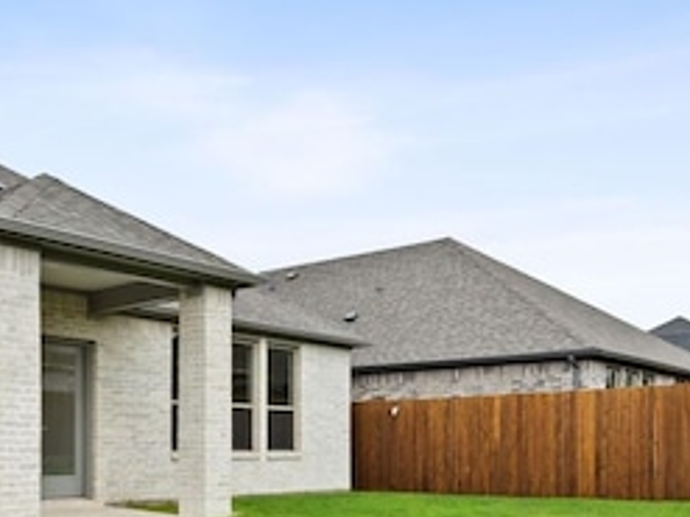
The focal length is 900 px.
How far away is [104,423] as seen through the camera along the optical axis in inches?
498

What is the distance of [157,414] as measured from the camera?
530 inches

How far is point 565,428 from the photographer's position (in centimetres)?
1671

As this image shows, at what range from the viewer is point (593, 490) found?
1617 centimetres

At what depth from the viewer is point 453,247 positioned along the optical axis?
25443 millimetres

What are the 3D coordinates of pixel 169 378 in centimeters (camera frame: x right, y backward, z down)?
(-277, -1369, 189)

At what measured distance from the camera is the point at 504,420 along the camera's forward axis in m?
17.4

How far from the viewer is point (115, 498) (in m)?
12.6

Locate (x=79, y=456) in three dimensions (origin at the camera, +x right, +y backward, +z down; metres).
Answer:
(-3.88, -12.46, 2.89)

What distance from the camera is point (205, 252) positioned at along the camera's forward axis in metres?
11.5

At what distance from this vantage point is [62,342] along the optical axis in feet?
40.4
